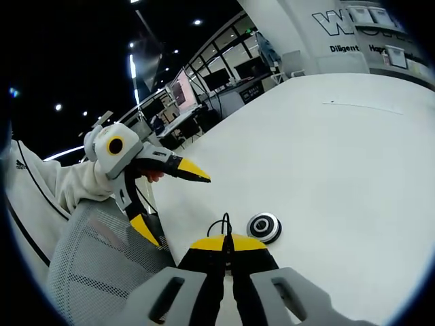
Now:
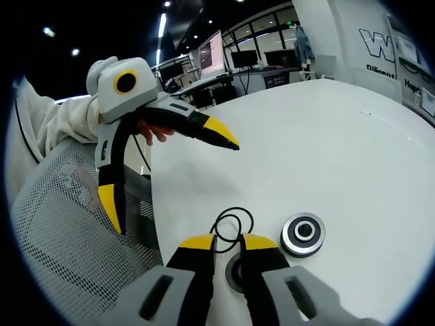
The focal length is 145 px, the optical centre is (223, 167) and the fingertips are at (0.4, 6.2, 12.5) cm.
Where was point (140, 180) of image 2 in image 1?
[151, 218]
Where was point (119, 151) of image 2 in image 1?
[134, 192]
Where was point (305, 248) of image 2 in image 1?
[262, 237]
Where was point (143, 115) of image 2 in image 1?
[137, 164]
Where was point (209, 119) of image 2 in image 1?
[181, 161]
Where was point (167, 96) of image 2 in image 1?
[150, 144]
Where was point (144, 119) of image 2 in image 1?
[139, 167]
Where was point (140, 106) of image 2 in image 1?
[133, 159]
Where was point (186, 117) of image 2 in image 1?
[164, 162]
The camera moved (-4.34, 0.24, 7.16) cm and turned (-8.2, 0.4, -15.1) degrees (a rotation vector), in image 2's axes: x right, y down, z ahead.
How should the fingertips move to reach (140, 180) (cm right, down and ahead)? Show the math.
Same point in image 1: (151, 218)
Lens distortion: too large to triangulate
Depth: about 24.8 cm
Right of the camera: about -16.3 cm
Down from the camera: about 2.7 cm
From the fingertips = (right, down, depth) - fingertips = (-16.3, 2.7, 24.8) - (0.4, 6.2, 12.5) = (-16.7, -3.5, 12.3) cm
If I closed now, would that point be between the fingertips? no
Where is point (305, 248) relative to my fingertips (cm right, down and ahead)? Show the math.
Same point in image 1: (262, 237)
Lens distortion: too large to triangulate
Depth: about 9.2 cm
Right of the camera: about 6.8 cm
Down from the camera: about 6.7 cm
From the fingertips = (right, down, depth) - fingertips = (6.8, 6.7, 9.2) - (0.4, 6.2, 12.5) = (6.4, 0.5, -3.3) cm
If I closed now, would that point be between the fingertips? no
